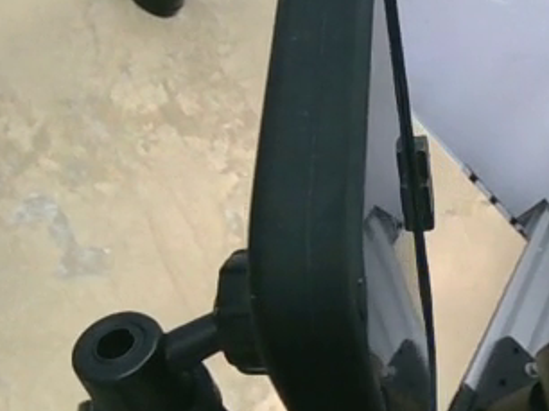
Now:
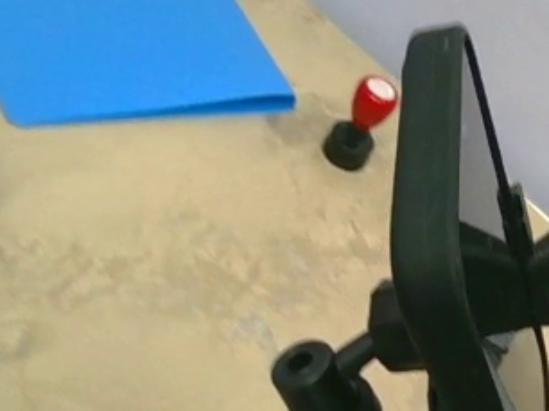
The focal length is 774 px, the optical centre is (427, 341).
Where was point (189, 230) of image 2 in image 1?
out of view
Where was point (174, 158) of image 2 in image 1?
out of view
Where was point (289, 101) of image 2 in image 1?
out of view
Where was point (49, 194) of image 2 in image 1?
out of view
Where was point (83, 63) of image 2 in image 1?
out of view
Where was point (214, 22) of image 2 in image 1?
out of view
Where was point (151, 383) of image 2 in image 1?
out of view
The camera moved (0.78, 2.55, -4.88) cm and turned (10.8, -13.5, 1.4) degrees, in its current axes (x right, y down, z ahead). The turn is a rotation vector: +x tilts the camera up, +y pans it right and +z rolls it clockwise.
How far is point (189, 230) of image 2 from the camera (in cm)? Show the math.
Same point in image 1: out of view, so can't triangulate
Depth: about 53.7 cm
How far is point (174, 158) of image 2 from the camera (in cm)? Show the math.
Same point in image 1: out of view, so can't triangulate
Depth: about 56.6 cm
